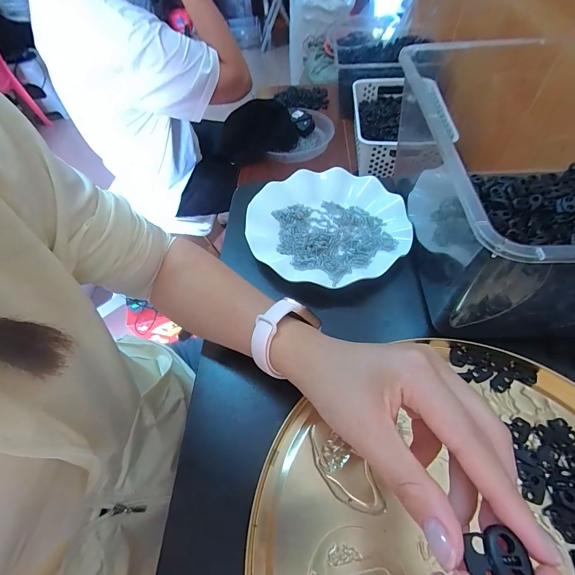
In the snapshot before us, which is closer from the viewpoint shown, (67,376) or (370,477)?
(67,376)

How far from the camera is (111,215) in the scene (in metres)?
0.240

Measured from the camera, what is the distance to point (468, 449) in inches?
5.36

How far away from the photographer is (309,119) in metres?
0.855

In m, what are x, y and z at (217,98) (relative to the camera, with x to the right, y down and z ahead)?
(-0.167, -0.450, 0.741)

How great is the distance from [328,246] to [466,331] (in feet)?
0.532

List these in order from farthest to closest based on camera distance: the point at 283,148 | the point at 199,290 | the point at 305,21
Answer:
the point at 305,21
the point at 283,148
the point at 199,290

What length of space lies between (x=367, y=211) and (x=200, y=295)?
23.1 centimetres

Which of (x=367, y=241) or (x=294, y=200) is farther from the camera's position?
(x=294, y=200)

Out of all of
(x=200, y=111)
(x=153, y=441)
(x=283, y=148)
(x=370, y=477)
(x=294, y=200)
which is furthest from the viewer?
(x=283, y=148)

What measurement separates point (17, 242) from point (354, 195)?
1.117ft

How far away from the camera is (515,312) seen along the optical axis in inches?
10.91

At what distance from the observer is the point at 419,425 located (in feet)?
0.620

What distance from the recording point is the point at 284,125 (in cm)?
81.9

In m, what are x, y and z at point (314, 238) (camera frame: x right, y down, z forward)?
(0.031, -0.056, 0.357)

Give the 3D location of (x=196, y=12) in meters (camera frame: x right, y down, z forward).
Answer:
(-0.183, -0.555, 0.627)

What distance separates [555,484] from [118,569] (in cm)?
35.3

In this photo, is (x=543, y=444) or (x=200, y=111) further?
(x=200, y=111)

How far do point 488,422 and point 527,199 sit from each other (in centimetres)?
32.8

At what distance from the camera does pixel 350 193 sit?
1.317 ft

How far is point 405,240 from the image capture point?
0.336 meters

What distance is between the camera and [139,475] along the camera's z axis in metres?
0.309

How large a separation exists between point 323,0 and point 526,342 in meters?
1.573
